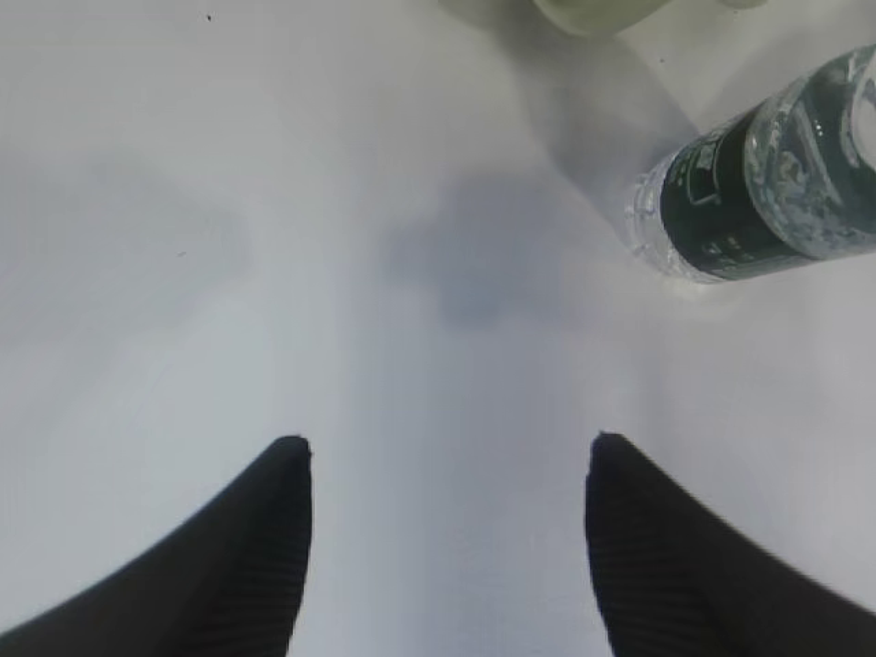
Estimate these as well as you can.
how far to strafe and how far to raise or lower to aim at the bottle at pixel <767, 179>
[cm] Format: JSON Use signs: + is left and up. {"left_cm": -9.2, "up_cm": 3.7}
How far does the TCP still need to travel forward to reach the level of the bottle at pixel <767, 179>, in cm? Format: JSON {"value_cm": 9.6}
